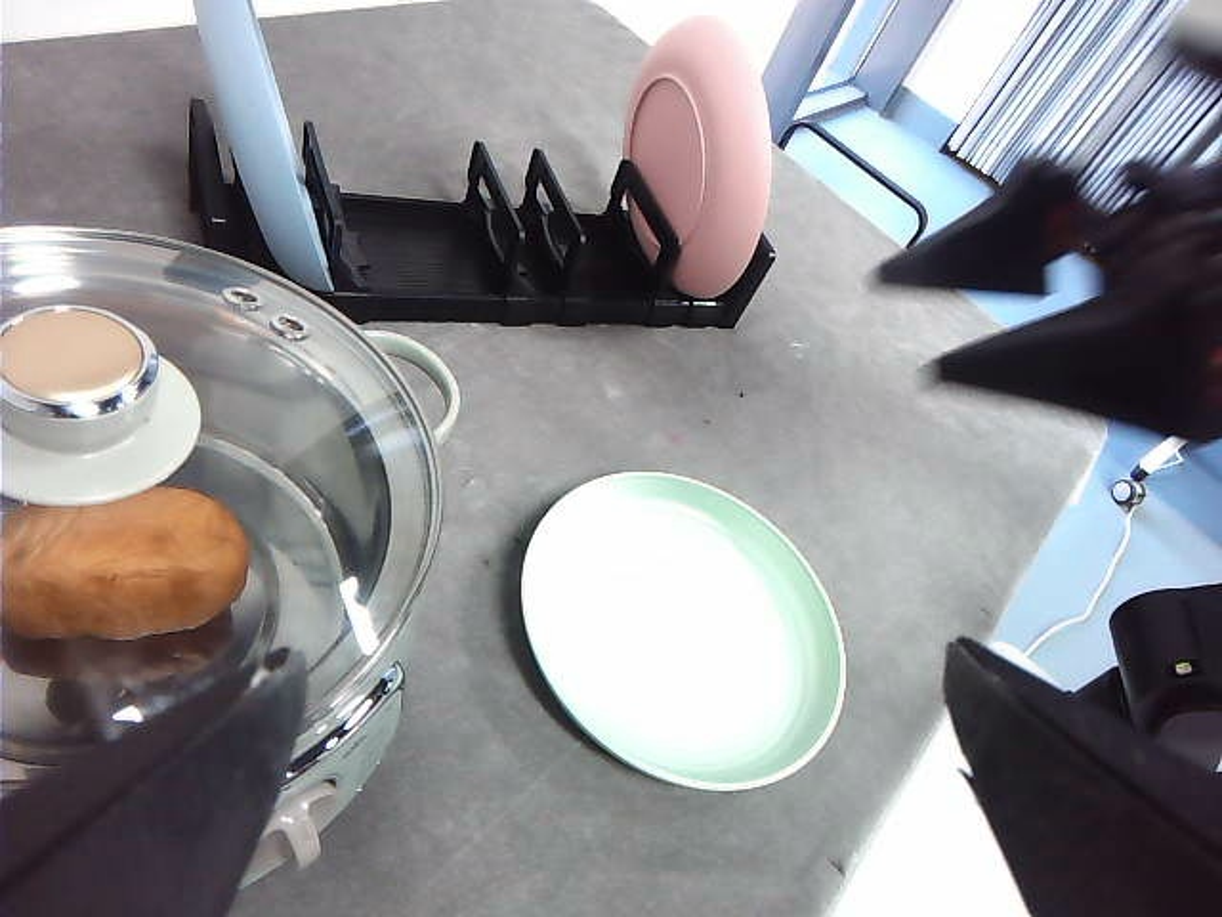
depth of the green plate located at 684,631
A rough figure will do.
Maybe 53 cm.
Teleop here, how wide is the green plate located at 684,631 so I can set the jaws? A rough figure will do.
Roughly 21 cm.
Could you figure out which of the pink plate located at 697,138 and the potato located at 142,564 is farther away?
The pink plate, it's more distant.
